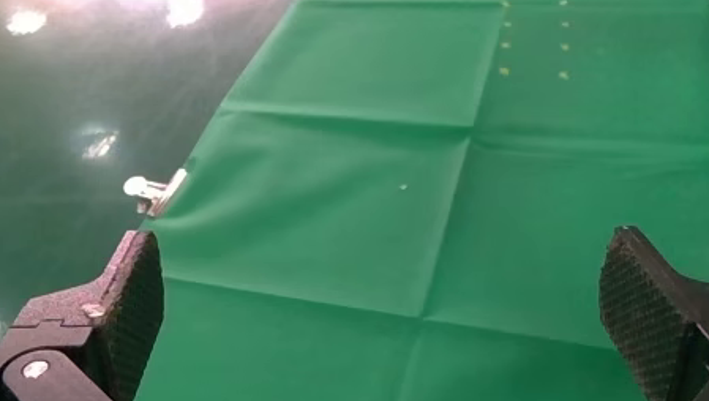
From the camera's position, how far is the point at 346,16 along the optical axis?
995mm

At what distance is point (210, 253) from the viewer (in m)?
0.715

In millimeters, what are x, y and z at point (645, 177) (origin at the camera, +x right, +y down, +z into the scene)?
(304, -24, 726)

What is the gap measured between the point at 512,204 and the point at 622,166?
0.131m

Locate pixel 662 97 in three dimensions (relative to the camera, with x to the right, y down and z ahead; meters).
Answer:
(0.357, -0.120, 0.808)

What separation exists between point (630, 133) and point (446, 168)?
0.210 meters

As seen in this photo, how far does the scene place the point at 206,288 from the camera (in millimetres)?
684

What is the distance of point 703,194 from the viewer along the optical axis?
0.702 m

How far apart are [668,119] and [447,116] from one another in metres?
0.247

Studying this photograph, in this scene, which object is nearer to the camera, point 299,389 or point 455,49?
point 299,389

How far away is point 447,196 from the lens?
0.737 m

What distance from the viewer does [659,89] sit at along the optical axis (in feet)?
2.679

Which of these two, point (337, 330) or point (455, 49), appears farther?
point (455, 49)

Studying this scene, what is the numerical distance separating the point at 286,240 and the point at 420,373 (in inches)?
8.15

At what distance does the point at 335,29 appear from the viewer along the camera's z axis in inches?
38.47

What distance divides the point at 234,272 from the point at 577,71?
0.485 metres

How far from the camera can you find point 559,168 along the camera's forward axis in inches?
29.45

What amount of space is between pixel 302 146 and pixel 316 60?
0.560ft

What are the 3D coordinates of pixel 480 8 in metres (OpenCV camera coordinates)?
(0.177, -0.269, 0.975)

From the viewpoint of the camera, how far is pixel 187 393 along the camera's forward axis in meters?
0.604
